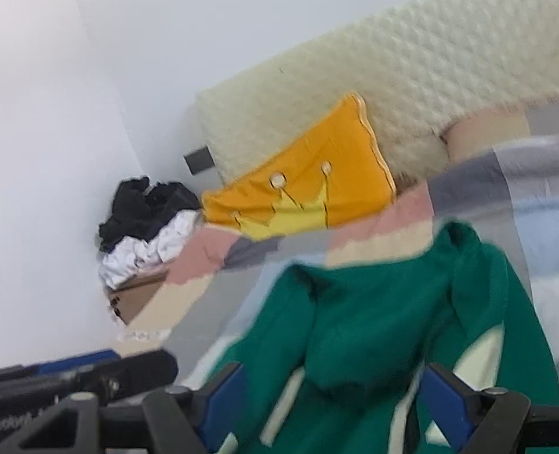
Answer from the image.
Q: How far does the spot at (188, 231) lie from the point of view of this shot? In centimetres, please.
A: 150
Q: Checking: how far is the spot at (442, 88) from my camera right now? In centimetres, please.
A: 107
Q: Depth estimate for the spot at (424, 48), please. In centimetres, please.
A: 106
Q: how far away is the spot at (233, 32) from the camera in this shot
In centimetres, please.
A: 139
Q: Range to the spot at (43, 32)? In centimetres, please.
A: 143
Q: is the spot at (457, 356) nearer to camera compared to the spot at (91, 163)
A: yep
